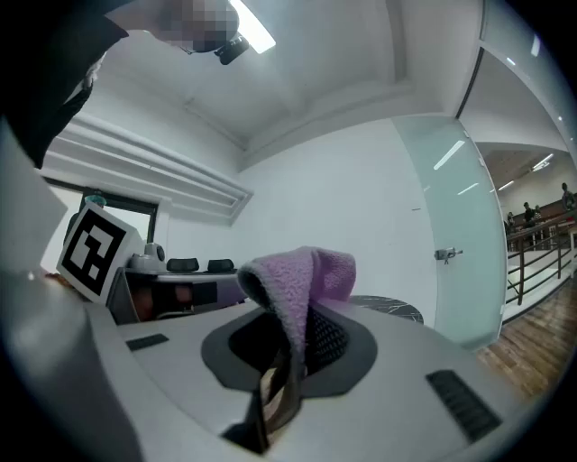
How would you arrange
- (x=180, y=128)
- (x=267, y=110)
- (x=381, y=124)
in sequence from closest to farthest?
1. (x=381, y=124)
2. (x=180, y=128)
3. (x=267, y=110)

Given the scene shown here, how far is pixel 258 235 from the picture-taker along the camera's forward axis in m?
1.731

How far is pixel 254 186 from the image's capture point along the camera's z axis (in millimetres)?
1881

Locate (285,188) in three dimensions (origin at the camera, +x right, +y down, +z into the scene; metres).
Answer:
(-0.084, -0.508, 1.619)

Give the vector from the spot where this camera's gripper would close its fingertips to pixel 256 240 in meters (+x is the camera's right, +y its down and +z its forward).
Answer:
(-0.457, 0.086, 1.629)

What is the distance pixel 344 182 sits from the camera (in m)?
1.286

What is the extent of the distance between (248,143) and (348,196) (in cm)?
212.0

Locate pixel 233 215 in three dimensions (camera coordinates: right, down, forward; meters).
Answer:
(-0.898, -0.225, 2.000)

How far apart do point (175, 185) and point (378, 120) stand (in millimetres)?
2474

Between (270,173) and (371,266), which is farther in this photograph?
(270,173)

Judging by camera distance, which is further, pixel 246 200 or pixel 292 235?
pixel 246 200

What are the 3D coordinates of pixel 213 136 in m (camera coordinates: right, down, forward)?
(-1.285, -1.515, 1.784)

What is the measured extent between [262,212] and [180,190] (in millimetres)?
1083

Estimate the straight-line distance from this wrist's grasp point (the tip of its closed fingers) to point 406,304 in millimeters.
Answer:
1066

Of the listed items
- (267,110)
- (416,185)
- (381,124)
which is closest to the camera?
(416,185)

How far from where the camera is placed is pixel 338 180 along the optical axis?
1.320 metres

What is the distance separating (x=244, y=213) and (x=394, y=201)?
1.820 meters

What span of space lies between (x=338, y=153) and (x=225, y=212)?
172.8cm

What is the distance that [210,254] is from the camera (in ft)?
5.442

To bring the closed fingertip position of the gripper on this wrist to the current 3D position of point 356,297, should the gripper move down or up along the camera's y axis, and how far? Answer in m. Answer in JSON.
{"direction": "down", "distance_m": 0.520}

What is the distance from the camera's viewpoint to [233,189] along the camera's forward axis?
1.711 metres

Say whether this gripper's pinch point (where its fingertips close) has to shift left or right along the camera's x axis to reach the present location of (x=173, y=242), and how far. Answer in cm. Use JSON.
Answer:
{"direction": "left", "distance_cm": 135.6}

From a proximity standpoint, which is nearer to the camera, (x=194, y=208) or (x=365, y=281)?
(x=365, y=281)

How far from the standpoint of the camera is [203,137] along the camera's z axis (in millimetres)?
1639

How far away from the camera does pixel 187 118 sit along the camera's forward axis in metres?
1.416

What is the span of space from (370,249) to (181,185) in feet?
7.066

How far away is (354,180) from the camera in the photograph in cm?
123.8
